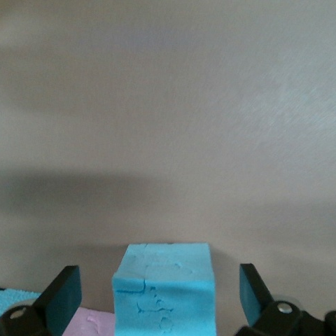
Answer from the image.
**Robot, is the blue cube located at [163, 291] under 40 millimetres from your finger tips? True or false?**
True.

